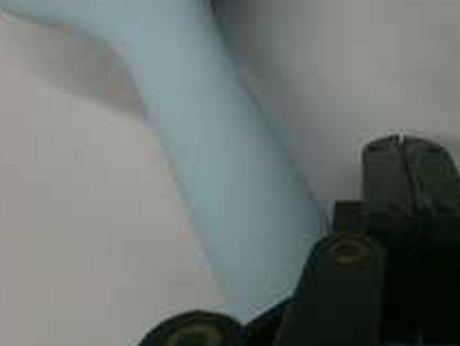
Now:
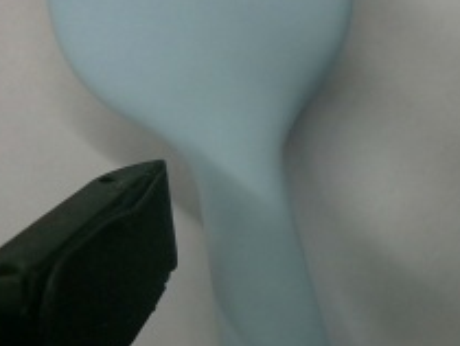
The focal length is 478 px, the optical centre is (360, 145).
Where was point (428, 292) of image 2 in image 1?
[441, 135]
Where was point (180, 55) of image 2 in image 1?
out of view
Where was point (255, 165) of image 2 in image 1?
[174, 24]
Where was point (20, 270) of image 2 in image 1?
on the gripper
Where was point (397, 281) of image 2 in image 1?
[402, 132]
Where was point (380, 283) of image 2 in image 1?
[382, 140]
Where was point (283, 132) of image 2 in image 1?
out of view
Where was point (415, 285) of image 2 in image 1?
[424, 132]
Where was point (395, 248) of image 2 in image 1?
[390, 96]
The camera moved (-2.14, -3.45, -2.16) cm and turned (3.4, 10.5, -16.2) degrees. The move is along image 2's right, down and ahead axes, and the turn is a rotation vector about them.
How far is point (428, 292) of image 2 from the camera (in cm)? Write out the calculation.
Match in image 1: (441, 135)
Lens distortion: small
Without the rotation = (441, 135) rotated by (-3.4, -10.5, 16.2) degrees = (349, 174)
Shift in y = 174 − 292 = -118 px
Pixels from centre = 174 − 145 = 29 px
Depth = (focal length × move down − pixels from centre × move ahead) / shift = (478 × (-3.45) − 29 × (-2.16)) / (-118) = (-1649.1 − (-62.64)) / (-118) = -1586.46 / (-118) = 13.4 cm
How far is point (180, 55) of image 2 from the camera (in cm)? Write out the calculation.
Match in image 1: out of view, so can't triangulate
Depth ≈ 10.7 cm
